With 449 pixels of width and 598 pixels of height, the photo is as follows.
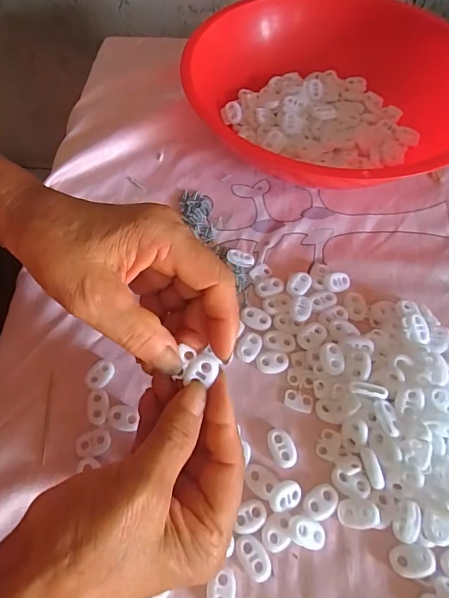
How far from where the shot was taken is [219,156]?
408 millimetres

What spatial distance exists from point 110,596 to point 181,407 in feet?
0.270

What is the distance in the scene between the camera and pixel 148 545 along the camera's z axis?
0.205 metres

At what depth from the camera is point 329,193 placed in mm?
398

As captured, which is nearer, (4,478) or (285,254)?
(4,478)

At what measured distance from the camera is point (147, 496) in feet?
0.666

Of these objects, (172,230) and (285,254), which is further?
(285,254)

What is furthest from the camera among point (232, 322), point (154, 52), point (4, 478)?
point (154, 52)

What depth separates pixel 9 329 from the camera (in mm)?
319

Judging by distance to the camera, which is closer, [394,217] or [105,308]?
[105,308]

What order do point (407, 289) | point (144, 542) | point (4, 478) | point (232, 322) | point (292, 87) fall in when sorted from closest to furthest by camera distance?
1. point (144, 542)
2. point (232, 322)
3. point (4, 478)
4. point (407, 289)
5. point (292, 87)

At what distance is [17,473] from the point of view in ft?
0.918

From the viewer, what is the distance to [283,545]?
0.921ft

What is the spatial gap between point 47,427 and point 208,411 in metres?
0.123

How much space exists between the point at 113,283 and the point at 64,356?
0.124 meters

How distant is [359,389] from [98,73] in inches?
15.77

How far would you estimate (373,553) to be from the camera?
0.953 ft

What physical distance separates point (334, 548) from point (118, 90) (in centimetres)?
43.0

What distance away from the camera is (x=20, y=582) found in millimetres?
193

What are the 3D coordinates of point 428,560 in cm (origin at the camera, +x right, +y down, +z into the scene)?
(10.6, 13.9, 28.5)

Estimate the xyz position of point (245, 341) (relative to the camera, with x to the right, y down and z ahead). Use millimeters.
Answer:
(11, 27, 330)

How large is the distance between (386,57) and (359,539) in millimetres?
404

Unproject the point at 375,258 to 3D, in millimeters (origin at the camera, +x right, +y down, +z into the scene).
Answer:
(116, -38, 376)
